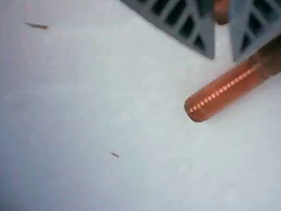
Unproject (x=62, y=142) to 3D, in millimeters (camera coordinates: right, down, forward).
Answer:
(-53, 26, 166)

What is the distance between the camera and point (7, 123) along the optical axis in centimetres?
16.7

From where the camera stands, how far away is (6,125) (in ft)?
0.546

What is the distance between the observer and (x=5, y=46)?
18.3 centimetres

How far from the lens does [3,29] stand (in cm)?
18.7

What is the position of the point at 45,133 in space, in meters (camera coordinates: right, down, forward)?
(-0.065, 0.019, 0.167)

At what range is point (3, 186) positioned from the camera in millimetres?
155

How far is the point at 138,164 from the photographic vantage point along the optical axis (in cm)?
16.7

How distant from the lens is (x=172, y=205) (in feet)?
0.530

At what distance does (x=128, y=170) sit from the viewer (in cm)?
16.5

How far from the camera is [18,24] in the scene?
0.623ft

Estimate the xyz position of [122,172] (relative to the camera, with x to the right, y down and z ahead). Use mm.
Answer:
(-12, 46, 164)
